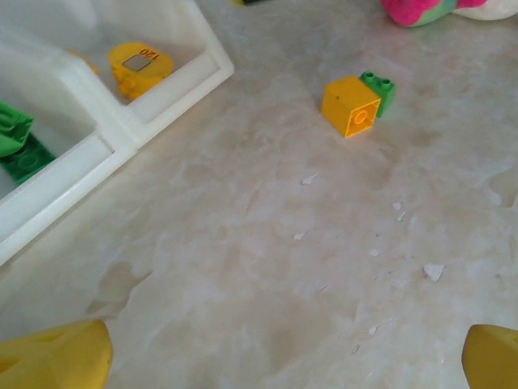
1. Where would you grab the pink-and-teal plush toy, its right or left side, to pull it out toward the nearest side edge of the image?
right
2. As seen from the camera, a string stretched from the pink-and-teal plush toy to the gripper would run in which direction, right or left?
left
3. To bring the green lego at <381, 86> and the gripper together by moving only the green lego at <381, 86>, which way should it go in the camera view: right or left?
left
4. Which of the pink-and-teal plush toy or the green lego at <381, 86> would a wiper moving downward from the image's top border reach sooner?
the pink-and-teal plush toy
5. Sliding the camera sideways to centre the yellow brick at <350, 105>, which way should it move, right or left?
right
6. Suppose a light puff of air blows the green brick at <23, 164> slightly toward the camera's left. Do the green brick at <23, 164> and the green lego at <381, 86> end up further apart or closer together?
further apart
